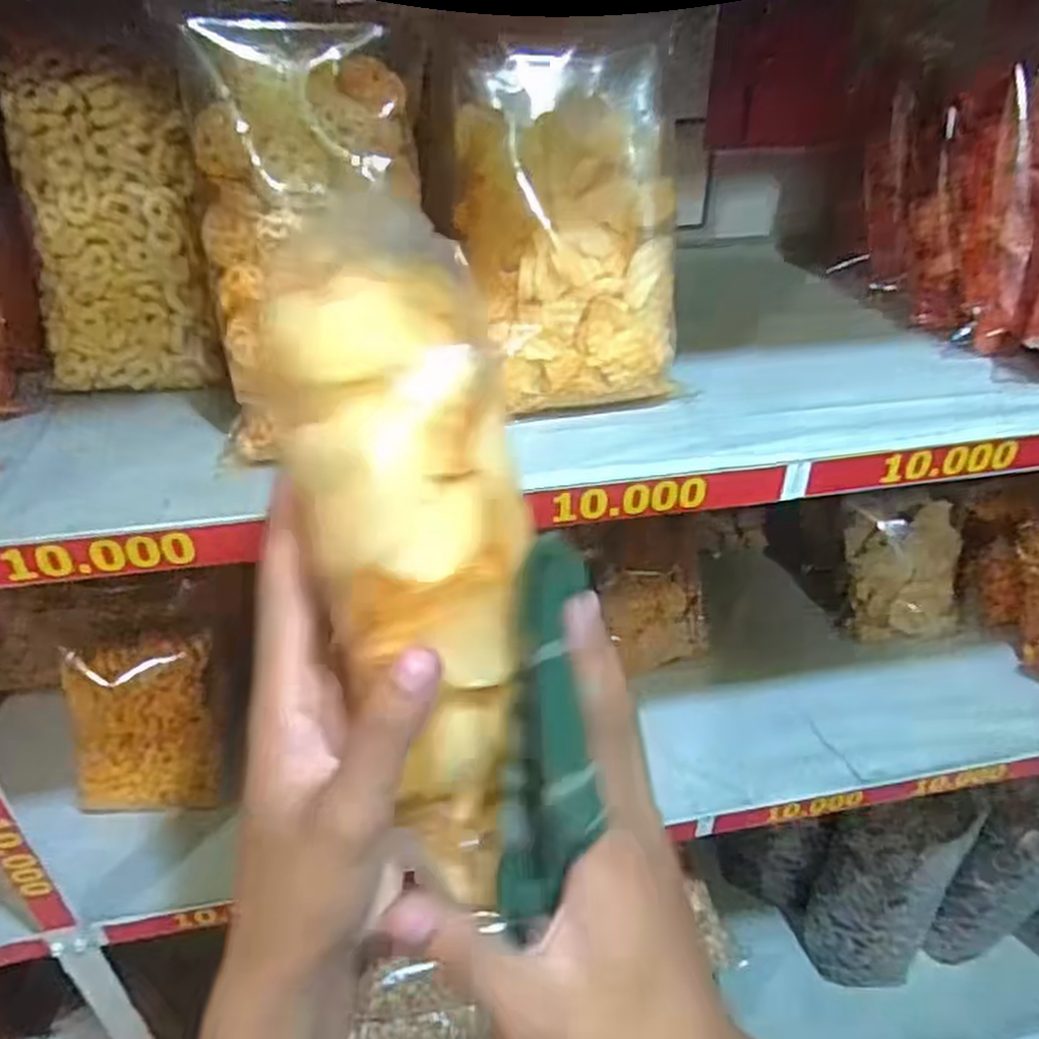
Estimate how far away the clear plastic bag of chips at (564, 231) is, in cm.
51.9
